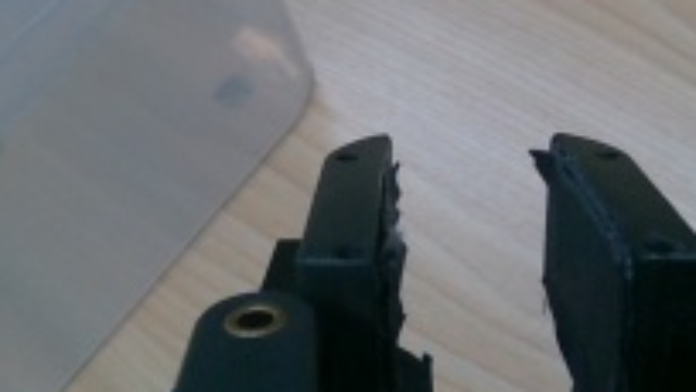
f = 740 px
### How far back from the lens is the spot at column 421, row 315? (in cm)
20.8

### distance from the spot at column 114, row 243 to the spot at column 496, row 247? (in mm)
105

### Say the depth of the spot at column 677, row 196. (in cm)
20.6

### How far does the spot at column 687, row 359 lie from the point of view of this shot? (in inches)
2.9

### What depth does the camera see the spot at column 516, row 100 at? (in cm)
23.1

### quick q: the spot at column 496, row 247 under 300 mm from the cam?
Yep

